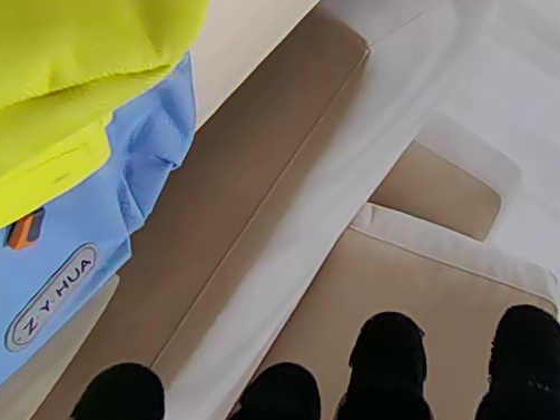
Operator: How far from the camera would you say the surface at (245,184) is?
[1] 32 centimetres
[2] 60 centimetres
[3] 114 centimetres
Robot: 2
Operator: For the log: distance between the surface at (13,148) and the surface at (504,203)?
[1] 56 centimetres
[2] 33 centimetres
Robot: 1
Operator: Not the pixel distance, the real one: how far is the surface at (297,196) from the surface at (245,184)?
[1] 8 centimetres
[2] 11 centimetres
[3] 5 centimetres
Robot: 3
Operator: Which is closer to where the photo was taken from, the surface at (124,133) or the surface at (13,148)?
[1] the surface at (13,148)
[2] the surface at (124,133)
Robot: 1
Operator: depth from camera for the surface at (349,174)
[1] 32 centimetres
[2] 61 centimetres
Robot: 2
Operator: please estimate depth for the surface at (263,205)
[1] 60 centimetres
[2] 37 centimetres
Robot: 1
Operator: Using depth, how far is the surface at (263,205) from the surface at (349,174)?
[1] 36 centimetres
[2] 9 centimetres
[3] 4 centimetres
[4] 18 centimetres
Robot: 2
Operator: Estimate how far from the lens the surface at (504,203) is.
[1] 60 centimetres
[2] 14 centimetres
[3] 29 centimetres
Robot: 1
